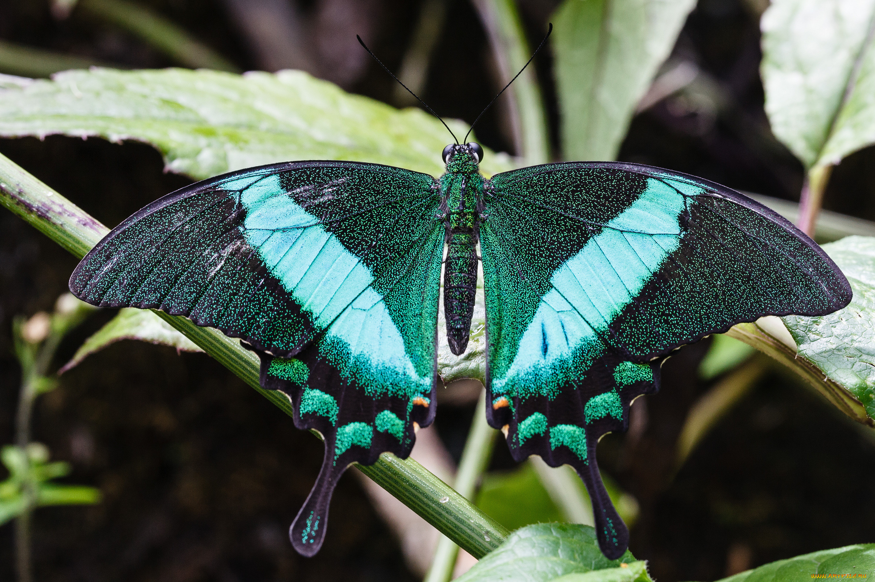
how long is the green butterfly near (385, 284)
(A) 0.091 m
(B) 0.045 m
(A)
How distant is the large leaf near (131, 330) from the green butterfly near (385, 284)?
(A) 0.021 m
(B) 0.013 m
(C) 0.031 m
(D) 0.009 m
(C)
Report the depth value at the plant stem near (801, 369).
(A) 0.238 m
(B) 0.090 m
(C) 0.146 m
(B)
